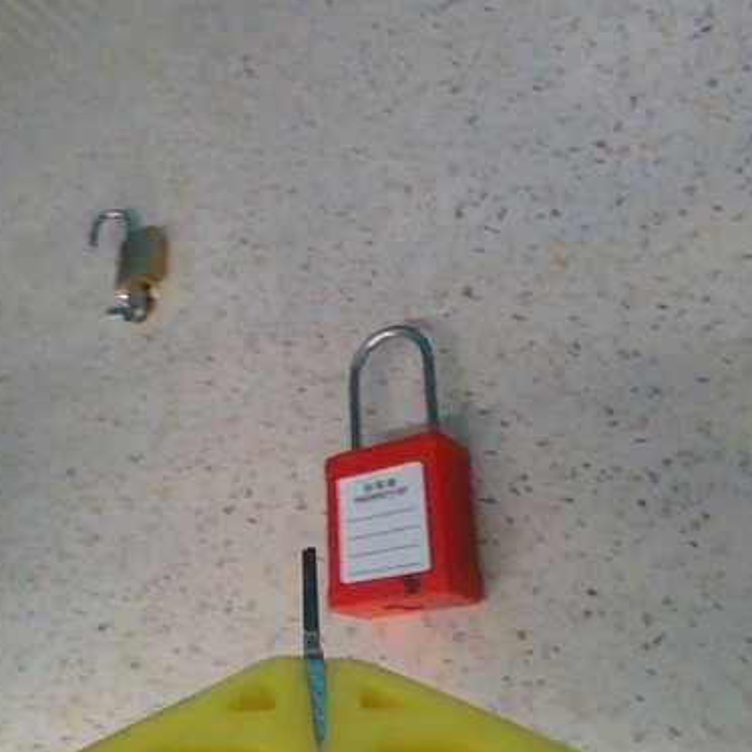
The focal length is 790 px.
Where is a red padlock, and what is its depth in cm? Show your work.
Location: (399, 493)
Endpoints: (326, 477), (468, 463)
Size in pixels = √((468 - 326)² + (477 - 463)²) = 143 px
Actual size ≈ 4.1 cm
Distance = focal length · actual size / size in pixels = 790 · 4.1 / 143 = 22.7 cm
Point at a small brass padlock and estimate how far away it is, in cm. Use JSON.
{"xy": [139, 262], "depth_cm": 34.4}
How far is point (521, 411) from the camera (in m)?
0.22
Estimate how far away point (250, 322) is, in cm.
30.4
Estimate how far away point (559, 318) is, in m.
0.23
